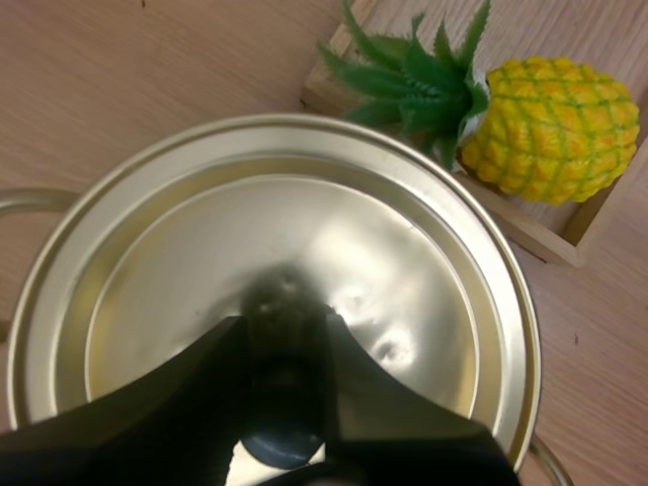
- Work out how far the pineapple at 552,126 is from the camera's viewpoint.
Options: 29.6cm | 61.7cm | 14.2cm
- 14.2cm
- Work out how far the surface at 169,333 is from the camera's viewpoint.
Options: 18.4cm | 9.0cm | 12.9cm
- 12.9cm
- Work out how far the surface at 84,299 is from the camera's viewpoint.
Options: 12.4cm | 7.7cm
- 12.4cm
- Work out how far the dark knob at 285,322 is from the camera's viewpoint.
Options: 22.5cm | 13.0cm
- 13.0cm
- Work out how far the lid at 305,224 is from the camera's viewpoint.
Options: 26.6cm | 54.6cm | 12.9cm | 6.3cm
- 12.9cm
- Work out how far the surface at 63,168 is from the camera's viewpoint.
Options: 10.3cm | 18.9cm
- 18.9cm
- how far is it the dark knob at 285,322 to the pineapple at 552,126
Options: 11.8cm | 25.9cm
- 11.8cm
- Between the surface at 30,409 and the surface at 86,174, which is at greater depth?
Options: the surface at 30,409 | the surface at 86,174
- the surface at 86,174
